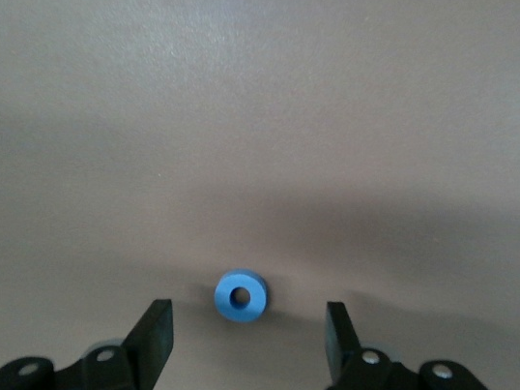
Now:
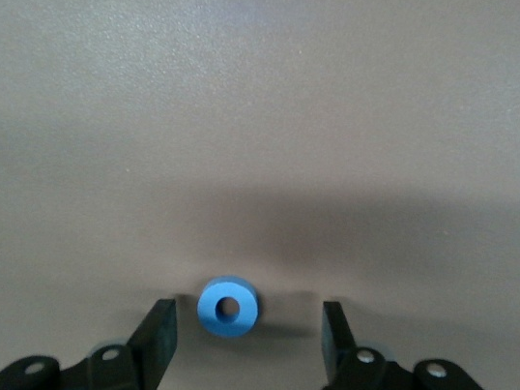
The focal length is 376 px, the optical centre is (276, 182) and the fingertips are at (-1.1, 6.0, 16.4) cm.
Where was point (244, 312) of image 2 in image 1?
[254, 301]
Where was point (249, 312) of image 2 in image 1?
[259, 300]
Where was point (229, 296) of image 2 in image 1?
[241, 287]
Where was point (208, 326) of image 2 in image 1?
[223, 312]
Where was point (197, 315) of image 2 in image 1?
[214, 301]
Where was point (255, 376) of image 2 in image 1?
[264, 357]
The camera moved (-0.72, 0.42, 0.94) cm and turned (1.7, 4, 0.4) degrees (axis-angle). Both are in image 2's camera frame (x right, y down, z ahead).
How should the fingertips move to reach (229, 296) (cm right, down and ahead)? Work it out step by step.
In image 1: (241, 287)
Lens distortion: small
Corrected for the turn = (241, 287) rotated by (-1.7, -4, -0.4) degrees = (215, 300)
Shift in x = 215 - 229 = -14 px
Pixels from centre = 215 - 276 = -61 px
Depth = (focal length × move right - pixels from centre × move ahead) / shift = (376 × (-0.72) - (-61) × 0.94) / (-14) = (-270.72 - (-57.34)) / (-14) = -213.38 / (-14) = 15.2 cm
Right of the camera = (x - centre x) × depth / focal length = (229 - 276) × 15.2 / 376 = -1.9 cm
Down from the camera = (y - centre y) × depth / focal length = (296 - 182) × 15.2 / 376 = 4.6 cm
From the fingertips = (right, down, depth) - fingertips = (-1.9, 4.6, 15.2) - (-1.1, 6.0, 16.4) = (-0.8, -1.4, -1.2) cm
If I closed now, would that point be between the fingertips? maybe
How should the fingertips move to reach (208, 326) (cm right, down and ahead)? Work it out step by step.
In image 1: (223, 312)
Lens distortion: small
Corrected for the turn = (223, 312) rotated by (-1.7, -4, -0.4) degrees = (196, 327)
Shift in x = 196 - 208 = -12 px
Pixels from centre = 196 - 276 = -80 px
Depth = (focal length × move right - pixels from centre × move ahead) / shift = (376 × (-0.72) - (-80) × 0.94) / (-12) = (-270.72 - (-75.2)) / (-12) = -195.52 / (-12) = 16.3 cm
Right of the camera = (x - centre x) × depth / focal length = (208 - 276) × 16.3 / 376 = -2.9 cm
Down from the camera = (y - centre y) × depth / focal length = (326 - 182) × 16.3 / 376 = 6.2 cm
From the fingertips = (right, down, depth) - fingertips = (-2.9, 6.2, 16.3) - (-1.1, 6.0, 16.4) = (-1.8, 0.2, -0.1) cm
If I closed now, would that point be between the fingertips? yes
